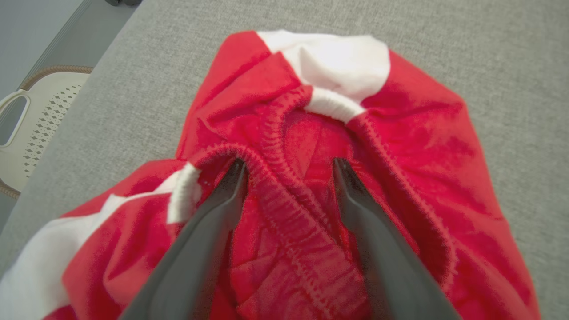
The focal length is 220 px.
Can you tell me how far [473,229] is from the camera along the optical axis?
3.12 inches

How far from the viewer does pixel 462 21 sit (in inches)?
4.50

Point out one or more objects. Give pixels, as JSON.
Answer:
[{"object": "red garment", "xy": [413, 134]}]

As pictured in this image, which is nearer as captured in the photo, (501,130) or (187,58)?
(501,130)

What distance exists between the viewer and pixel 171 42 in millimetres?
135

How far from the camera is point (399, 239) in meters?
0.068

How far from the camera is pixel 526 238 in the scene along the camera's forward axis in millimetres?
86

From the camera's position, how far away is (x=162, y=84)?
126 millimetres

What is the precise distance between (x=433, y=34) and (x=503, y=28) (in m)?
0.040

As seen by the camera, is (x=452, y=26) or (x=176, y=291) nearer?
(x=176, y=291)

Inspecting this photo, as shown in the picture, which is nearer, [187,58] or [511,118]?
[511,118]

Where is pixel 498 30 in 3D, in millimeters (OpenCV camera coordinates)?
(116, -66, 111)

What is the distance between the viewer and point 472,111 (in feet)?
0.332

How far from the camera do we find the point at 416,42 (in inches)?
4.45

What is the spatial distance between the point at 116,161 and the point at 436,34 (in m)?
0.187

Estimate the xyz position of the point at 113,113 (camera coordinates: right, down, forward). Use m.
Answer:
(-0.102, -0.023, 0.126)

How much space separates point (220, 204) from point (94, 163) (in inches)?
3.73

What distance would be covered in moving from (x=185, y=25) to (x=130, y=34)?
0.045m
